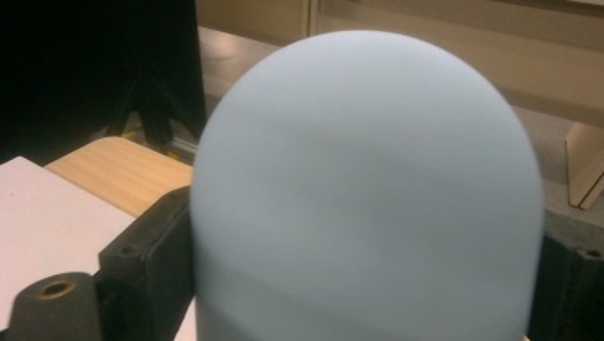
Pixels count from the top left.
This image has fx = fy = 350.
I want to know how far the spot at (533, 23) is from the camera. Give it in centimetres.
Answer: 110.2
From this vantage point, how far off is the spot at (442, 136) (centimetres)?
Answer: 6.3
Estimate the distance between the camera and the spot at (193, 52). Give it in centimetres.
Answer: 116.3
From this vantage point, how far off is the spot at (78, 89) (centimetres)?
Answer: 116.3
